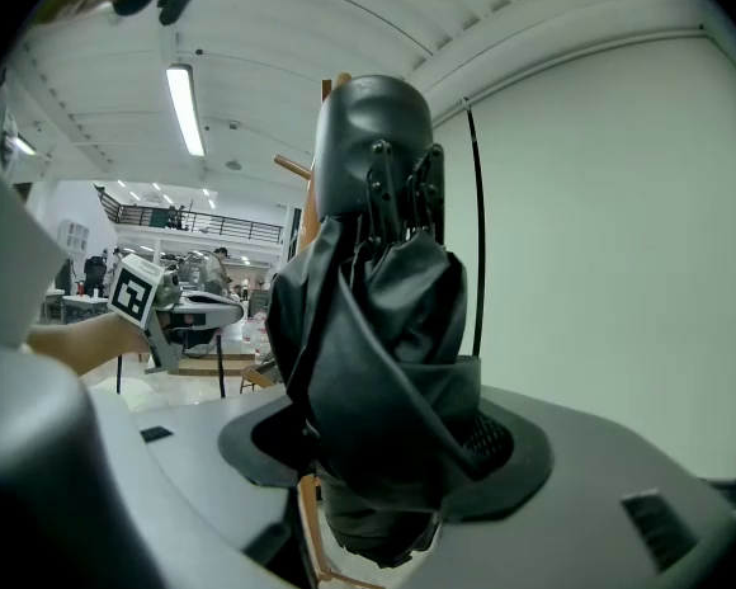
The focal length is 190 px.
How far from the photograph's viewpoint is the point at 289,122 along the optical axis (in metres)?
1.567

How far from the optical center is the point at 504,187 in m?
0.741

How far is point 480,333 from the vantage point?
2.818 feet

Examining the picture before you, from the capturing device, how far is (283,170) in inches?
99.02

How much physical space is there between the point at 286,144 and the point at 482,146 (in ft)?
7.364

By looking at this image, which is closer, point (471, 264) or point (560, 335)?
point (560, 335)

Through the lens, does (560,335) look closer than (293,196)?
Yes

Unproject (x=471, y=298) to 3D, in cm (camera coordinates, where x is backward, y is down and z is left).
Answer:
(-91.4, 2.5, -53.7)

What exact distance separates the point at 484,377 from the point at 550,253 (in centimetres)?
65.2

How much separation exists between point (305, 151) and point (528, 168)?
2492 mm

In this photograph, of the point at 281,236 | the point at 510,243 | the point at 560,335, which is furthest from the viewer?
the point at 281,236

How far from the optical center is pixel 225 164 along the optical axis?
219.6cm

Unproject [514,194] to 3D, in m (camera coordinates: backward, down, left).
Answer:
(-0.698, -0.475, -0.688)

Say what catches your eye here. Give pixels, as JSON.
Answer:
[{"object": "umbrella", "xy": [382, 324]}]

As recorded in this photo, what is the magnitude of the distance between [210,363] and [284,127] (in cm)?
347.4

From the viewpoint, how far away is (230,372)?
249.1 centimetres

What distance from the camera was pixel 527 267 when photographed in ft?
2.182

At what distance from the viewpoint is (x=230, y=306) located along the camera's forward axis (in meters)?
0.260
